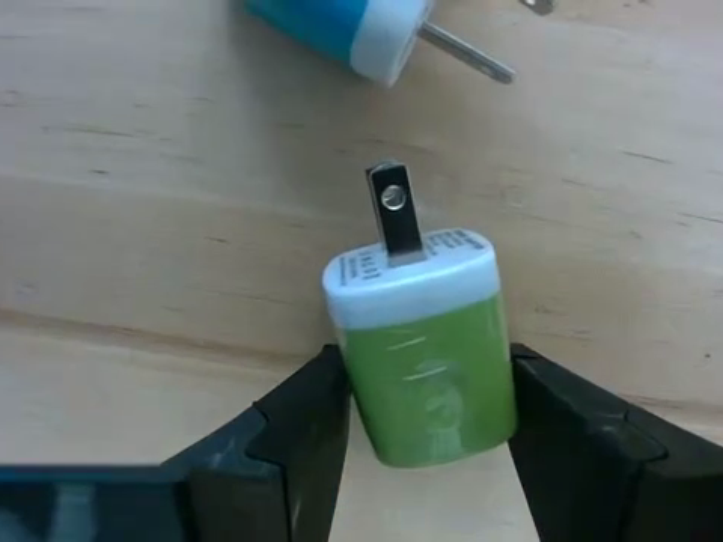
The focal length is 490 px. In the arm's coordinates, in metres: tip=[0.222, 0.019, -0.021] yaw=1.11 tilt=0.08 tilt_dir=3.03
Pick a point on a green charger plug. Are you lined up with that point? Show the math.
Green charger plug: pixel (425, 362)
Going straight down, the gripper lands at: (426, 361)
Offset right in the picture ≈ -0.002 m
Offset up in the picture ≈ 0.013 m
Picture right, in the arm's axes = (cos(yaw), sin(yaw)) = (cos(1.11), sin(1.11)) = (0.445, 0.896)
Picture up, in the arm's axes = (-sin(yaw), cos(yaw)) = (-0.896, 0.445)
Move = offset right * picture right + offset up * picture up = -0.002 * (0.445, 0.896) + 0.013 * (-0.896, 0.445) = (-0.013, 0.004) m
Target = tip + move = (0.222, 0.019) + (-0.013, 0.004) = (0.209, 0.023) m
Length of the move = sqrt((-0.013)^2 + 0.004^2) = 0.014 m
Lined up (within 0.02 m)? 0.014 < 0.02, so yes
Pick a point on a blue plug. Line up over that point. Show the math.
Blue plug: pixel (345, 30)
Going straight down, the gripper lands at: (426, 361)
Offset right in the picture ≈ -0.014 m
Offset up in the picture ≈ 0.062 m
Picture right, in the arm's axes = (cos(yaw), sin(yaw)) = (cos(1.11), sin(1.11)) = (0.445, 0.896)
Picture up, in the arm's axes = (-sin(yaw), cos(yaw)) = (-0.896, 0.445)
Move = offset right * picture right + offset up * picture up = -0.014 * (0.445, 0.896) + 0.062 * (-0.896, 0.445) = (-0.062, 0.015) m
Target = tip + move = (0.222, 0.019) + (-0.062, 0.015) = (0.160, 0.034) m
Length of the move = sqrt((-0.062)^2 + 0.015^2) = 0.064 m
Already lined up (within 0.02 m)? 0.064 >= 0.02, so no
